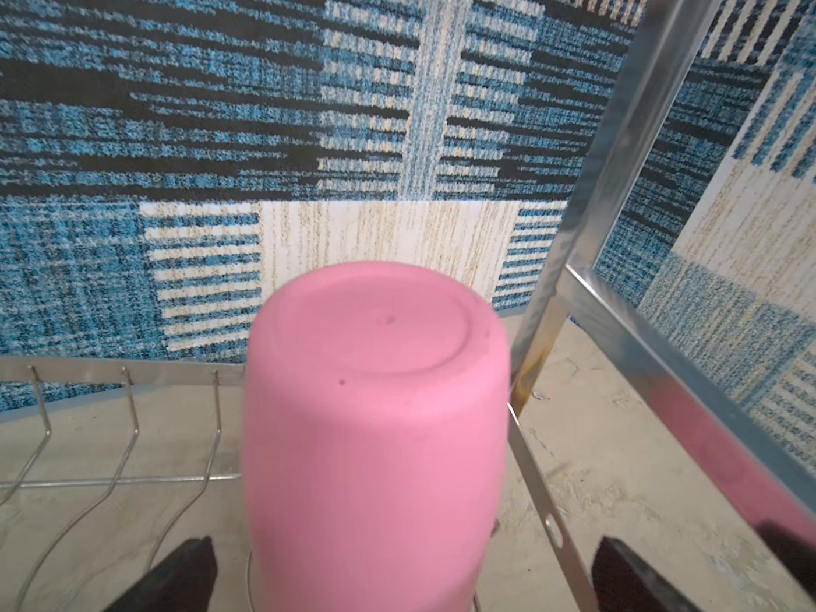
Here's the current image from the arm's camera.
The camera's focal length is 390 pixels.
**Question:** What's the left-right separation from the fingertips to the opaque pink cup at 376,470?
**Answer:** Left 0.004 m

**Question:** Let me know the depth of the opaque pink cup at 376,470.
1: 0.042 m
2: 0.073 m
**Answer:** 2: 0.073 m

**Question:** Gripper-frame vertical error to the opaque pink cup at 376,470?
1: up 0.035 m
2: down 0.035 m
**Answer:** 1: up 0.035 m

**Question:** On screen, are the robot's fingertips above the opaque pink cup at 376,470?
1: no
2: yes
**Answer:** 1: no

